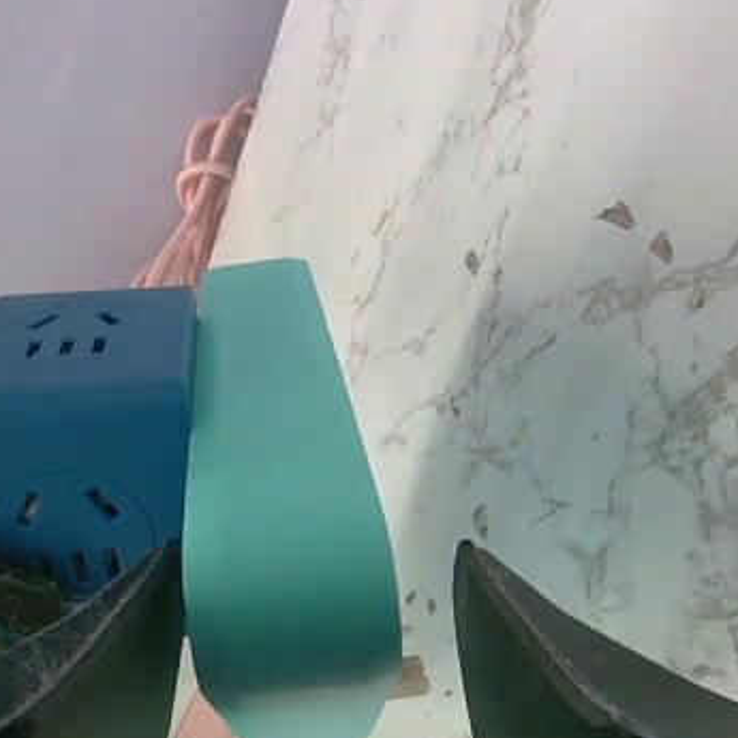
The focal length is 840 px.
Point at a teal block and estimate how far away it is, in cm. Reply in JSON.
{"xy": [287, 567], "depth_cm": 12.7}
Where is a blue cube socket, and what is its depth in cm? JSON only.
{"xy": [22, 433], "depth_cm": 14.6}
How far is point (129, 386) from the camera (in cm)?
14.8
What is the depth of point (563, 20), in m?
0.25
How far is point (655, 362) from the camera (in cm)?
19.5
